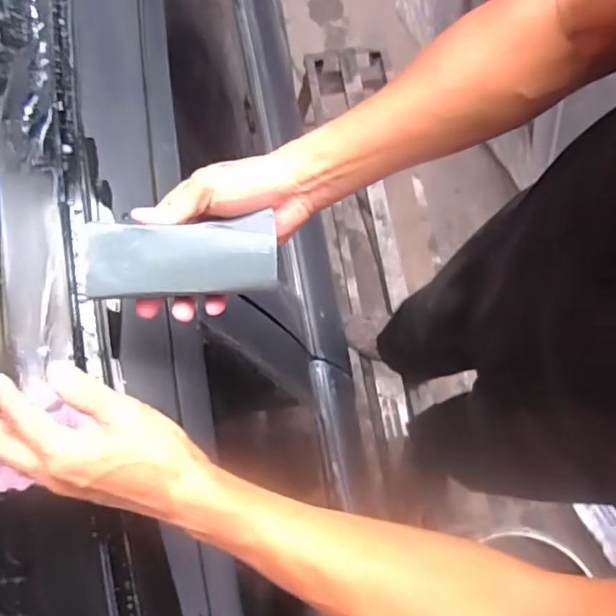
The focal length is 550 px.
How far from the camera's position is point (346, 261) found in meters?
1.46

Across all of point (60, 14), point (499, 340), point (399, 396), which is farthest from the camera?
point (399, 396)

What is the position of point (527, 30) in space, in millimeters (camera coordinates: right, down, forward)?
(152, -192, 381)

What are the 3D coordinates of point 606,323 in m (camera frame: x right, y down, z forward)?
(0.181, 0.009, 0.335)

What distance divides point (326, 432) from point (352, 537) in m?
0.56

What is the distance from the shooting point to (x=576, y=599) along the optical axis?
0.31 m

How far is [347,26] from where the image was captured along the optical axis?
87.57 inches

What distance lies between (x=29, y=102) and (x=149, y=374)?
30.6 cm

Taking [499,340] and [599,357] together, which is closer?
[599,357]

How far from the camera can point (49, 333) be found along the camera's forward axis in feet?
1.70

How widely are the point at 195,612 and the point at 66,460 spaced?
231 millimetres

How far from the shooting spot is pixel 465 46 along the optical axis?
39.3 centimetres

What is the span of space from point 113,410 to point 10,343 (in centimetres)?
19.5

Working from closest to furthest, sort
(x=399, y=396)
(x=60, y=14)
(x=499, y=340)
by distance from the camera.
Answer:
(x=499, y=340) < (x=60, y=14) < (x=399, y=396)

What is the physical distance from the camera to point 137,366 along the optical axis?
54.3 cm

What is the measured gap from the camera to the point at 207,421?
569mm

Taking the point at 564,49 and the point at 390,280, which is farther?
the point at 390,280

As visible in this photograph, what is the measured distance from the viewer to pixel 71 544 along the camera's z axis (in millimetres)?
480

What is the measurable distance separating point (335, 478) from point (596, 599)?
626 mm

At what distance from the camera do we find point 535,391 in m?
0.49

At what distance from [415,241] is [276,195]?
1634mm

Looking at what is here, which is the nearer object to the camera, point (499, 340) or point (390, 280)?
point (499, 340)

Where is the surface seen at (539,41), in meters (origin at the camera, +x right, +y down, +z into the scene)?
(0.159, -0.184, 0.380)
